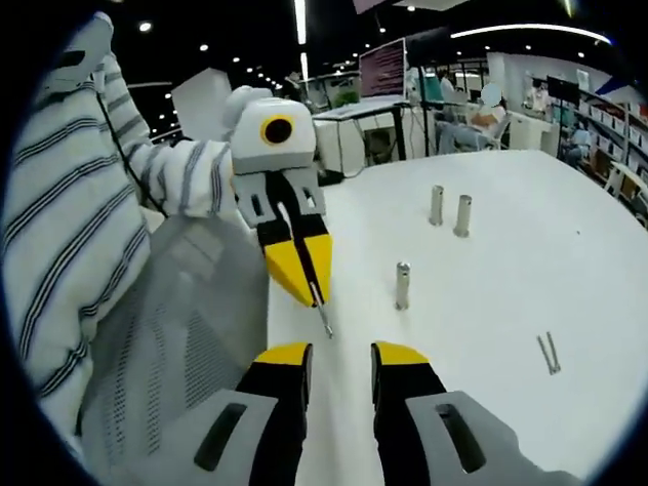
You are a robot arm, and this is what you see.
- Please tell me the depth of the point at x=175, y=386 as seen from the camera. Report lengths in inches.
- roughly 5.4in
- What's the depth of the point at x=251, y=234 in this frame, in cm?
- roughly 37.0cm
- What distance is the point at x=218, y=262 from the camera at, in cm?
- roughly 27.6cm
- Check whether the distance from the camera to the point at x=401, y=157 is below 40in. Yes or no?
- yes
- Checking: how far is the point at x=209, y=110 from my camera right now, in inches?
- roughly 125.6in
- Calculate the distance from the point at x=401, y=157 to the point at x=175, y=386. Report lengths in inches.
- roughly 39.4in
